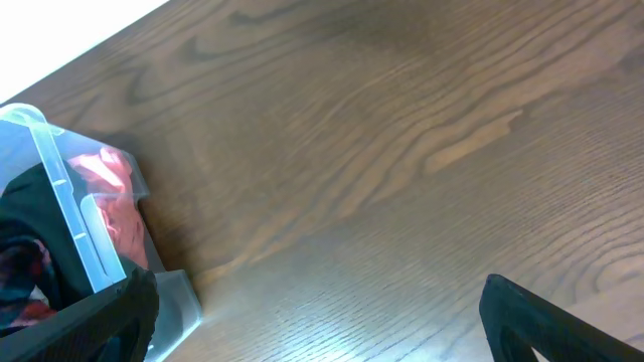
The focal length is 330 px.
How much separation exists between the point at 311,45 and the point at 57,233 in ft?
1.070

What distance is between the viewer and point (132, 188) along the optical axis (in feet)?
1.276

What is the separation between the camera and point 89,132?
1.391 feet

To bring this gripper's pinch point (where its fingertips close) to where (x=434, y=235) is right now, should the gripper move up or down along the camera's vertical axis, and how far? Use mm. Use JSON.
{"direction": "down", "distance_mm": 25}

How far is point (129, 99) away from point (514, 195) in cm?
47.2

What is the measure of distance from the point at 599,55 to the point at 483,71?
11.4 centimetres

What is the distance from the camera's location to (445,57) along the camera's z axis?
36.0 centimetres

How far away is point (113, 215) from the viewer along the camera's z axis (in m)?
0.334

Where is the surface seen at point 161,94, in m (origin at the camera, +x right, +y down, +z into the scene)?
(-0.200, -0.109, 0.411)

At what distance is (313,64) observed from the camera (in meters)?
0.383

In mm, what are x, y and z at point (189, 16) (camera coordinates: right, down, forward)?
(-165, -208, 413)

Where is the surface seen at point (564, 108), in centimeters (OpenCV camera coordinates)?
(25.6, -7.5, 33.7)

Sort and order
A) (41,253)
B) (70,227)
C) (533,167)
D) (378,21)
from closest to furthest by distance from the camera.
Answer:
(70,227) → (41,253) → (533,167) → (378,21)

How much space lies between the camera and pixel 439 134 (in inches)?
13.96

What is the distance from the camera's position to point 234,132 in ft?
1.285

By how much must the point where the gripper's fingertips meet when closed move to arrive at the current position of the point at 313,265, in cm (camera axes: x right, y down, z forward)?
(-0.6, 6.2, 27.0)

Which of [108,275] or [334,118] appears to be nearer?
[108,275]

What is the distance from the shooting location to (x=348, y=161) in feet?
1.206

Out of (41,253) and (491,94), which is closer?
(41,253)

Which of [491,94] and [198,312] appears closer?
[491,94]

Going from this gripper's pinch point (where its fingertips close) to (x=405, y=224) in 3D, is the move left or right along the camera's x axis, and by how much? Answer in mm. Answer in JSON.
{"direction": "right", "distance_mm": 93}

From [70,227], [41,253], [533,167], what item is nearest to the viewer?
[70,227]

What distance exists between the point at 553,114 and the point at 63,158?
1.584 ft

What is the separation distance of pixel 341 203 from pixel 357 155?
2.24 inches

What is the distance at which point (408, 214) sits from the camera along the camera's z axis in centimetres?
35.3

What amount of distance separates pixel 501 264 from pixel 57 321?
368 mm

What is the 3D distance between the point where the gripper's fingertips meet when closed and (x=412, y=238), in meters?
0.277
